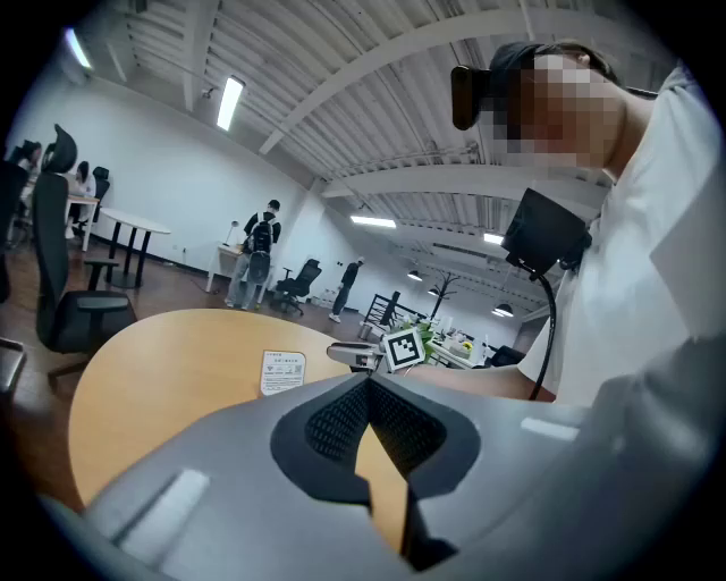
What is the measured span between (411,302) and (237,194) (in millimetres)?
5108

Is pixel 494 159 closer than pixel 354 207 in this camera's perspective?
Yes

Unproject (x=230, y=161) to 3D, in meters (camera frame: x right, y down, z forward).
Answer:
(-2.623, -2.498, 2.340)

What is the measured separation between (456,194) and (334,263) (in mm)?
3628

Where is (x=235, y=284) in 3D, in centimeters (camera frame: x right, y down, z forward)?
(-195.8, -8.0, 221.1)

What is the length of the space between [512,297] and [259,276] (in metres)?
6.23

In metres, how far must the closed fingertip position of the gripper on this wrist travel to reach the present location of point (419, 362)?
0.27

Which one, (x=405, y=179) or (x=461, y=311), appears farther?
(x=461, y=311)

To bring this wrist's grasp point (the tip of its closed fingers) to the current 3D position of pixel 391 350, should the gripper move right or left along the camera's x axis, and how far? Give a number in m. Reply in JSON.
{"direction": "right", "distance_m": 0.045}

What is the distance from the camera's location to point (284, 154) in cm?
299.3

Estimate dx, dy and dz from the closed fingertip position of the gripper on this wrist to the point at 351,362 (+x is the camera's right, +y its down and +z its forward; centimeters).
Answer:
(-3.9, 10.4, 24.1)

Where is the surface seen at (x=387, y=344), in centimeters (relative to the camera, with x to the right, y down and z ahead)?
(4.4, 11.1, 33.3)

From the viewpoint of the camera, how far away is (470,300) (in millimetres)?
4619

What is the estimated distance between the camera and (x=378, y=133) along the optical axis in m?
1.90

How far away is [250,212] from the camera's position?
118.58 inches

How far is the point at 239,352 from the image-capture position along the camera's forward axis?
535mm

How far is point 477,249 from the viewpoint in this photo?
3431 millimetres

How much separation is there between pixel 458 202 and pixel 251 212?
407.9cm

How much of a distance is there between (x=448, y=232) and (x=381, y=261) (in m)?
2.16

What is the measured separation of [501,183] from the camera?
151.8cm

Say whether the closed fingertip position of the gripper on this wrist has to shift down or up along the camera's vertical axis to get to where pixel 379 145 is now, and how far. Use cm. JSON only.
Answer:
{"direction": "up", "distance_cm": 224.1}

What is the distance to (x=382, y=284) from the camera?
17.010 ft

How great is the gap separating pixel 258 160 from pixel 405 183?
3.04 meters

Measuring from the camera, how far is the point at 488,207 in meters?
2.33

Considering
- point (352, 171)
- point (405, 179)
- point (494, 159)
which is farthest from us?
point (352, 171)

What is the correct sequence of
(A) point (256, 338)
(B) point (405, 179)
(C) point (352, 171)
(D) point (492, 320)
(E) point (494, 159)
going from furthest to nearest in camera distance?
1. (D) point (492, 320)
2. (C) point (352, 171)
3. (B) point (405, 179)
4. (E) point (494, 159)
5. (A) point (256, 338)

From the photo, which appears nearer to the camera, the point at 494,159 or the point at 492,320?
the point at 494,159
